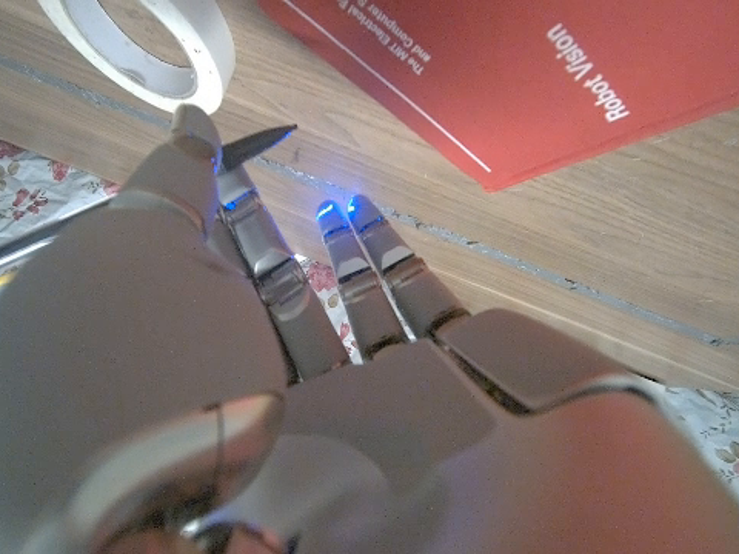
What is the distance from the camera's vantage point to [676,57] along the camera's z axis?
5.05 inches

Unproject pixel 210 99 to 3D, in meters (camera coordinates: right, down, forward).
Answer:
(-0.111, -0.113, 0.228)

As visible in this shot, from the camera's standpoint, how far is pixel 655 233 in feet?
0.93

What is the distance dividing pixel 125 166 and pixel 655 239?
23.33 inches

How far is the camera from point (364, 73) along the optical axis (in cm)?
16.0

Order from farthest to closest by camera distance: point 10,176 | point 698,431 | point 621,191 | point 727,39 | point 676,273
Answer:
point 698,431 > point 10,176 > point 676,273 > point 621,191 > point 727,39

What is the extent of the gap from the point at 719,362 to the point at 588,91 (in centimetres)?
50.6

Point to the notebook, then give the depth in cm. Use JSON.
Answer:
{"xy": [531, 76], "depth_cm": 14.5}

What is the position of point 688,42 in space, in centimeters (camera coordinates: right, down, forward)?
(9.8, -6.7, 12.4)

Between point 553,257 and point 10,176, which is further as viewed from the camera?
point 10,176

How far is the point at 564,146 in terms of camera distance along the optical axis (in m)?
0.17

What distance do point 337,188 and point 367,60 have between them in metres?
0.20

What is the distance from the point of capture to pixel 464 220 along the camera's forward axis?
33.8 centimetres

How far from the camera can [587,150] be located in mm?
170

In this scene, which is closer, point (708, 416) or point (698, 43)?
point (698, 43)

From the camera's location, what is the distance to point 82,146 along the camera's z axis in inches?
16.77

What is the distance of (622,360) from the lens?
59.9cm

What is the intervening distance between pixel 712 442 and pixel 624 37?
0.79 metres
